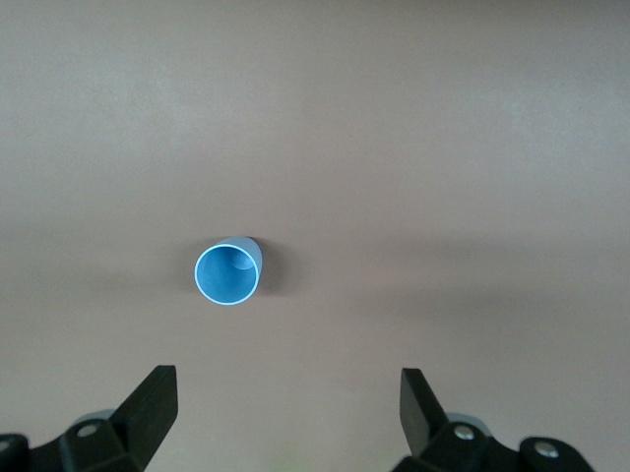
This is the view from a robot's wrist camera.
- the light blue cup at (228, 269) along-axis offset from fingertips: 38.6 centimetres.
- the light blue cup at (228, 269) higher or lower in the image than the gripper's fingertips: Higher.
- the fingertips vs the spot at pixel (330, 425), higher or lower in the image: Higher.
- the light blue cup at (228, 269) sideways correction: Left: 11.3 centimetres.
